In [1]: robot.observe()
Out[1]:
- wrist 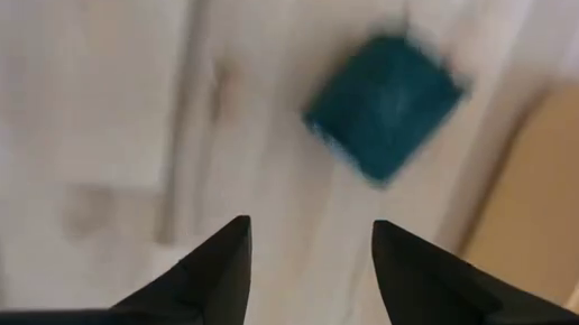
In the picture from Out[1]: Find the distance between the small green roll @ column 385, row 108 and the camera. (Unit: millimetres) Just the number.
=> 166
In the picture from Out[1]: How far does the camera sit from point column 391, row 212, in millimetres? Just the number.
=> 222
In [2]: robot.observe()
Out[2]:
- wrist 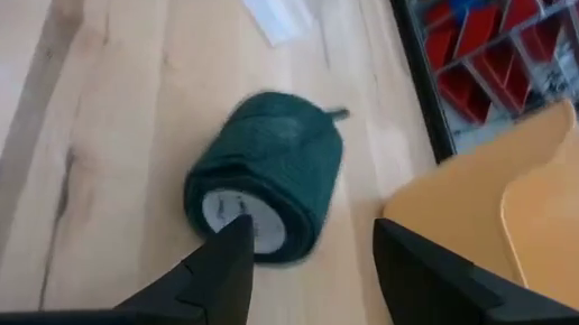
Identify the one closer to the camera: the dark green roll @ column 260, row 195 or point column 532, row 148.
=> dark green roll @ column 260, row 195
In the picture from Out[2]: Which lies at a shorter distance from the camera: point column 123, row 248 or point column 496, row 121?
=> point column 123, row 248
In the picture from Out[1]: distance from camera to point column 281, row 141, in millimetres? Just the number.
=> 183
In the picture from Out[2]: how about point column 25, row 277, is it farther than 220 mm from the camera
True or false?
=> False
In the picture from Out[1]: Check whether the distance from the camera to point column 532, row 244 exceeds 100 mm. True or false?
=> True
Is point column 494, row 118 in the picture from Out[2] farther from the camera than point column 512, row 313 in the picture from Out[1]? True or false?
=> True
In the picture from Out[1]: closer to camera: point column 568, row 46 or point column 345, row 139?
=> point column 345, row 139
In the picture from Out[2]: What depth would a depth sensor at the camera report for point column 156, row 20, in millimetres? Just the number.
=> 164
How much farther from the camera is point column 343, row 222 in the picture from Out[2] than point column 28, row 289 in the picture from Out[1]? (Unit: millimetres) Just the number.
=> 48
